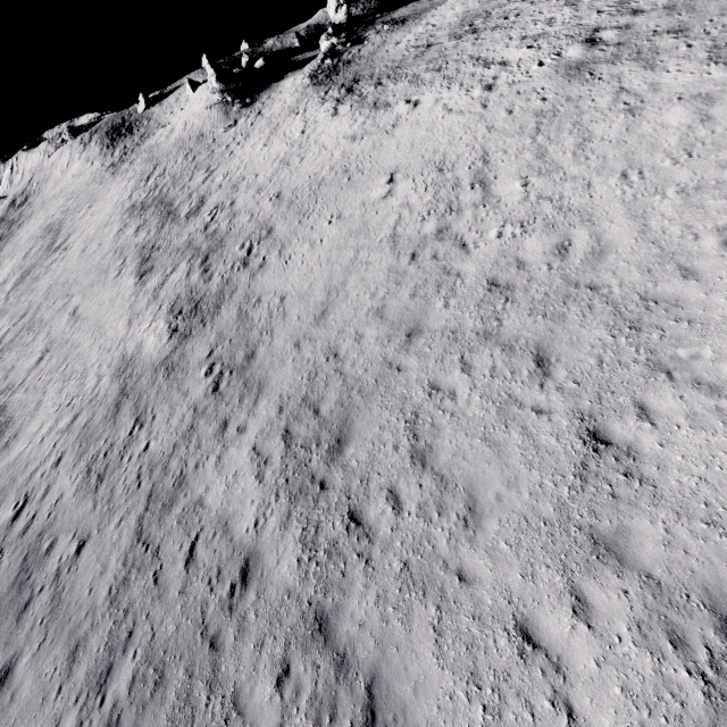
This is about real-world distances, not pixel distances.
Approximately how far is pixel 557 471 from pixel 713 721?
3872mm

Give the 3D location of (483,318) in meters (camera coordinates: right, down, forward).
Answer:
(3.67, -1.38, 11.14)

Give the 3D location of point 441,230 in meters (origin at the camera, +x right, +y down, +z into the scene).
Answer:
(3.10, -5.31, 14.47)

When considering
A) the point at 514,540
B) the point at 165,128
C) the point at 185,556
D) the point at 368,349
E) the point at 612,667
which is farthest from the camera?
the point at 165,128

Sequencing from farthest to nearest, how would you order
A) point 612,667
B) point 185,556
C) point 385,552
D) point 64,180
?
point 64,180 → point 185,556 → point 385,552 → point 612,667

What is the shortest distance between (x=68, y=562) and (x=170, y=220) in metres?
24.8

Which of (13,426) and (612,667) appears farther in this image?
(13,426)

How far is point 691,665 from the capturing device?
537 centimetres

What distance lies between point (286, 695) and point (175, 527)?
18.7 feet

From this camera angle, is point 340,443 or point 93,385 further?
point 93,385

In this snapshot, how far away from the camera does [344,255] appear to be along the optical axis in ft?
53.0

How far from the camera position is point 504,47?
69.2 ft

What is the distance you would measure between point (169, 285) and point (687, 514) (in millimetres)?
23842

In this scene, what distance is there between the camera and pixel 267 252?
62.2ft

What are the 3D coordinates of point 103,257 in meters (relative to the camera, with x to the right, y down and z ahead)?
(-21.31, -8.72, 29.84)

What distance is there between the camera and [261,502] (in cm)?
1016

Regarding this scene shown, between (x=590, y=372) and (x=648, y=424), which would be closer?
(x=648, y=424)

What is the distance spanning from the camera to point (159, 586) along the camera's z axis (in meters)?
9.63

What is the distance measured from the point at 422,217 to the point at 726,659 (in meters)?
14.9

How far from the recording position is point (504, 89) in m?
18.3

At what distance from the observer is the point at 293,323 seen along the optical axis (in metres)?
14.8

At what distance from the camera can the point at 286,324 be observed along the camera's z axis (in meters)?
14.9

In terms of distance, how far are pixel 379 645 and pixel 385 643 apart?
12 centimetres
